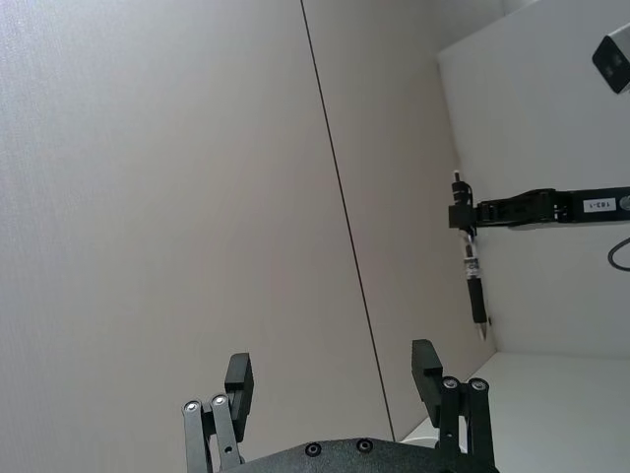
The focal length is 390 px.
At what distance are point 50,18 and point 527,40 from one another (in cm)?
76.4

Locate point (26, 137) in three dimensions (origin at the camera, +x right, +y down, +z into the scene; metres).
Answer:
(-0.247, -0.079, 0.326)

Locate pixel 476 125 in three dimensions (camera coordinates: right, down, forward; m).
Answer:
(0.339, -0.222, 0.816)

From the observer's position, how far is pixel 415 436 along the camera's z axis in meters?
0.596

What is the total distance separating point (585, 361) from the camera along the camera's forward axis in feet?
2.477

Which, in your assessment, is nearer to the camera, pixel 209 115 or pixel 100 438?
pixel 100 438

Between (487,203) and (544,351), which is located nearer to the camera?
(487,203)

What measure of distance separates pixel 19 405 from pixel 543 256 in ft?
2.715

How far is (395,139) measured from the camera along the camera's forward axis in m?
0.707

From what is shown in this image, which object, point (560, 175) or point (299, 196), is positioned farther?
point (560, 175)

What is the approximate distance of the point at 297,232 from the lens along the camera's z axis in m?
0.518

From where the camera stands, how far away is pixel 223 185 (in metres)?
0.451

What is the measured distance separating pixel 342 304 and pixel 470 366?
1.268 ft

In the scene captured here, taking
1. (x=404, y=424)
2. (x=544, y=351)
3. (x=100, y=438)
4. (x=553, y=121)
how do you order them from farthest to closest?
1. (x=544, y=351)
2. (x=553, y=121)
3. (x=404, y=424)
4. (x=100, y=438)

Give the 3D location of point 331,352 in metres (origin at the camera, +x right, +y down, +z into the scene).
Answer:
(0.020, 0.164, 0.525)

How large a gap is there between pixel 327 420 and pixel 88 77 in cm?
47.6

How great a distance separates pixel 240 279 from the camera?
44.8 centimetres

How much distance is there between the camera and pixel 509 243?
804mm

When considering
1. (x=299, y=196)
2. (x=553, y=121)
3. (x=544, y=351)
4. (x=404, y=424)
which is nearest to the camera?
(x=299, y=196)

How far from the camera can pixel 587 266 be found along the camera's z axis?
2.339 ft

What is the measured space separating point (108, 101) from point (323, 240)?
30.7 cm

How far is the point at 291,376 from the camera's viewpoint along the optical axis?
1.559 feet

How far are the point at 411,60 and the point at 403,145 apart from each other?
203 millimetres
